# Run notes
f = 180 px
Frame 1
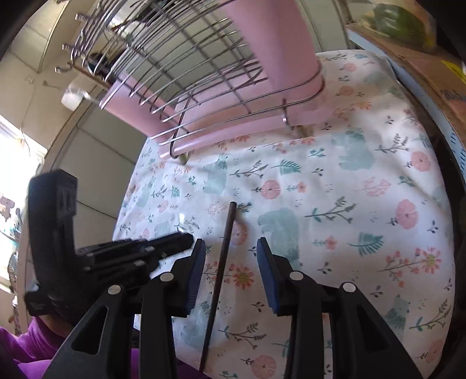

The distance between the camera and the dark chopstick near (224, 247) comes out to 17cm.
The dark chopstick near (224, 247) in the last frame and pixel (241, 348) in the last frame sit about 10cm from each other.
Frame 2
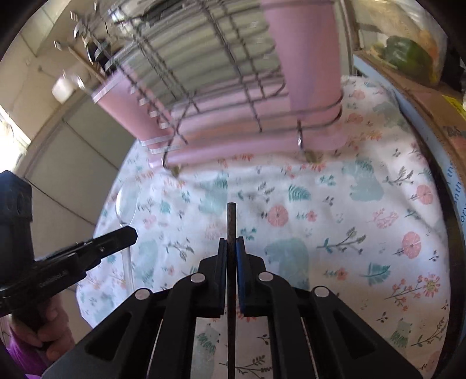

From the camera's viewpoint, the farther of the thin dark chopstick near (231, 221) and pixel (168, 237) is pixel (168, 237).
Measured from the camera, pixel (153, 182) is 26cm away.
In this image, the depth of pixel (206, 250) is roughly 17cm.
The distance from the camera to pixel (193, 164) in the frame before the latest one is 26cm.
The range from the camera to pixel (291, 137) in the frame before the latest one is 18cm.
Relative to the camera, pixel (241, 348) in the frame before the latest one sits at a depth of 11cm.
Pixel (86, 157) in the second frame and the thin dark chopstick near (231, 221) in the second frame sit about 96cm from each other.
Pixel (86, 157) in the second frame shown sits 68cm from the camera.
